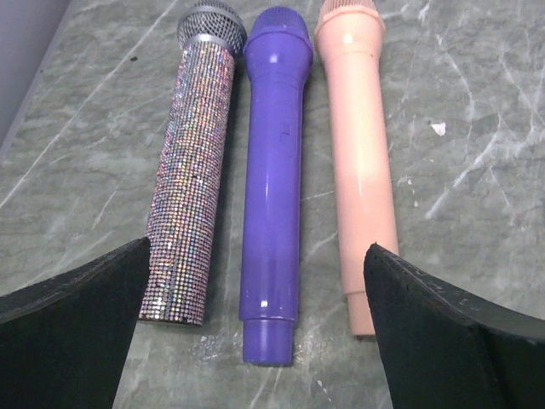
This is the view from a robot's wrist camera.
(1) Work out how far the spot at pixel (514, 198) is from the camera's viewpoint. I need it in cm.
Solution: about 22.5 centimetres
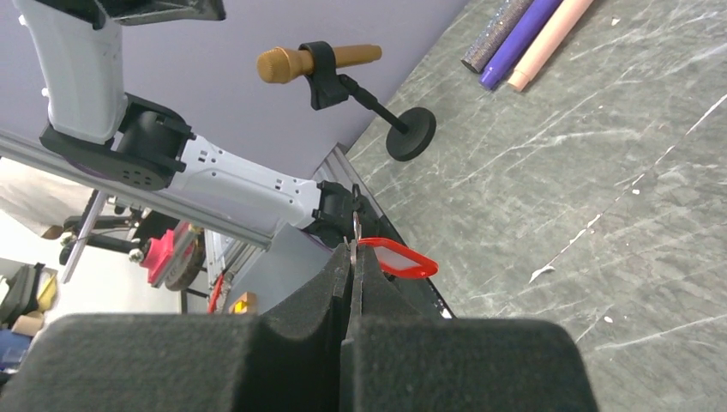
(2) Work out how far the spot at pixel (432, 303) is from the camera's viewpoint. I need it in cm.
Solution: about 53.1 centimetres
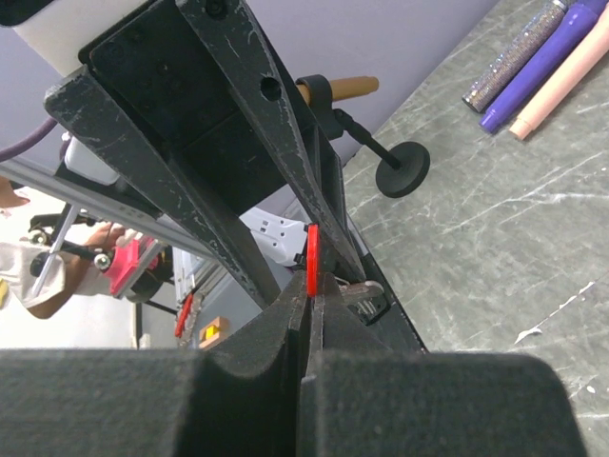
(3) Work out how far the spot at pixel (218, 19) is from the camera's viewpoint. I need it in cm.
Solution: about 15.0 centimetres
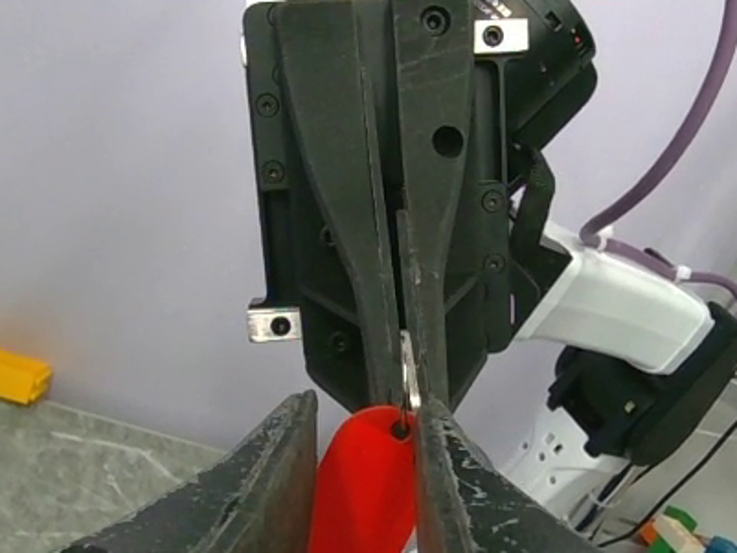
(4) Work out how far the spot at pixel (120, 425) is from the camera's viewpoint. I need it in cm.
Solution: about 86.9 centimetres
